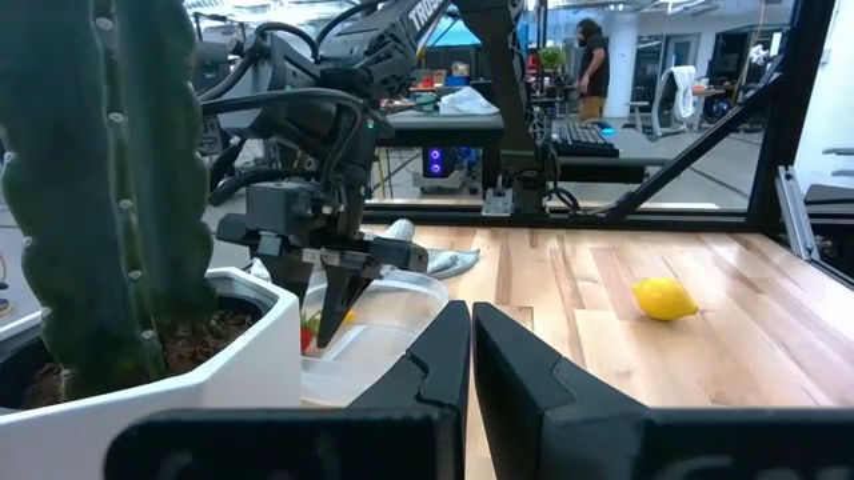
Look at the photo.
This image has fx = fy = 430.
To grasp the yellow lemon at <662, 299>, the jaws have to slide right.
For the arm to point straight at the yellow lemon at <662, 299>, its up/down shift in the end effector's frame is 0.16 meters down.
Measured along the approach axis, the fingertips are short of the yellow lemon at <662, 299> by 0.33 meters.
